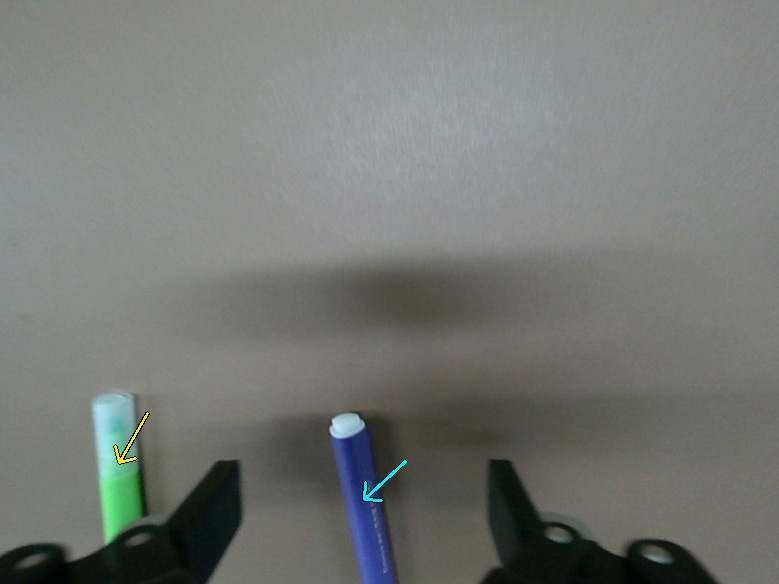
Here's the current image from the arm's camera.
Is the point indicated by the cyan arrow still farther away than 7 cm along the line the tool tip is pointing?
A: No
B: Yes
A
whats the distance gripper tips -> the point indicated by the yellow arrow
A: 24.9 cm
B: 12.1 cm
B
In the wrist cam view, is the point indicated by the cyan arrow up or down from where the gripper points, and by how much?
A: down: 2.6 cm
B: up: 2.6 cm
A
